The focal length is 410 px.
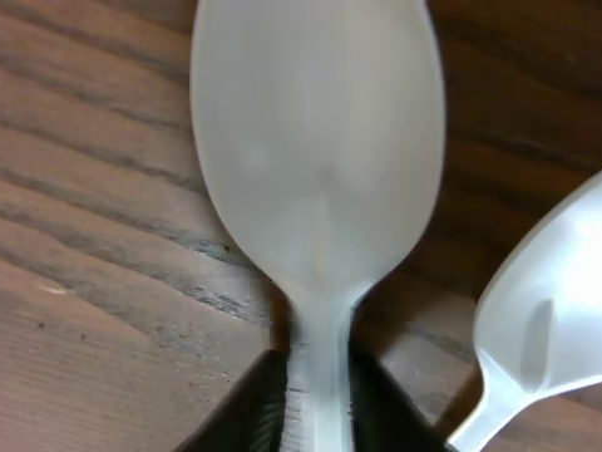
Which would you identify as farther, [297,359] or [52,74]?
[297,359]

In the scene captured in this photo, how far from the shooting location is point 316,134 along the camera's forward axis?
0.212 ft

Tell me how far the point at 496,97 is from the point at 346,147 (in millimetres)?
26

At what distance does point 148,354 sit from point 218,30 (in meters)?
0.079

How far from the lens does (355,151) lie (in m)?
0.065

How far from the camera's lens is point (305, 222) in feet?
0.233

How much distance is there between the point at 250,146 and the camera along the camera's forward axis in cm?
6.8

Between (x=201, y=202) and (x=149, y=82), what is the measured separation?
24 millimetres

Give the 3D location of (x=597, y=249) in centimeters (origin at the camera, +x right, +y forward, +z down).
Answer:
(5.1, 6.8, 0.4)

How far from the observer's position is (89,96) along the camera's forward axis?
73mm

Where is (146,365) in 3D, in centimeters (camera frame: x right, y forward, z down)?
(-4.0, 10.6, 3.6)

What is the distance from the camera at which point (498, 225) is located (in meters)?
0.076

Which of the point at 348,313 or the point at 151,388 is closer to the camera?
the point at 348,313

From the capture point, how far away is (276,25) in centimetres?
6.0

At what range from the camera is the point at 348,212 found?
0.069 metres

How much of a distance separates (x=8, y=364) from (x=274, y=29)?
115mm

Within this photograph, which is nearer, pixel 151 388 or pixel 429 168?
pixel 429 168

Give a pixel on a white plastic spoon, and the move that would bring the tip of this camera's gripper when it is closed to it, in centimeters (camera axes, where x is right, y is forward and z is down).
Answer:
[316, 138], offset (0.1, -3.0, -4.8)
